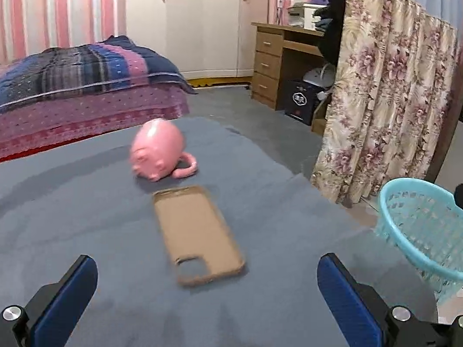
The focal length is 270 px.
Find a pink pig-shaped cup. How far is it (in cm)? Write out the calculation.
Location: (158, 143)
Edges: (132, 167), (184, 141)
Size in the image = sqrt((184 - 132)^2 + (167 - 141)^2) = 58 px
True size: about 8.9 cm
Depth = focal length * true size / size in the image = 270 * 8.9 / 58 = 41.4 cm
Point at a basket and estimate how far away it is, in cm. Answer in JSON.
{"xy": [413, 210], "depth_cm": 43.0}
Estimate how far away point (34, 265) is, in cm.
25.4
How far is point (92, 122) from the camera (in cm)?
116.5
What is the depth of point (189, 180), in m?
0.404
